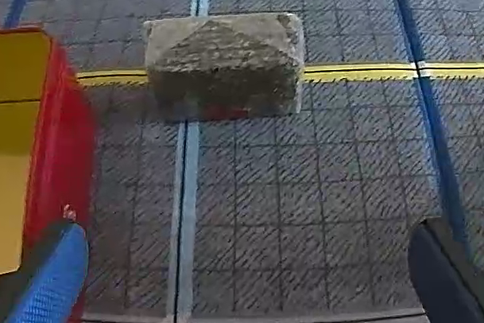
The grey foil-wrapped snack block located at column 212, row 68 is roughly 5.7 centimeters across.
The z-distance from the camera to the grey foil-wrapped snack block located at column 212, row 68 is 17.7 centimeters.
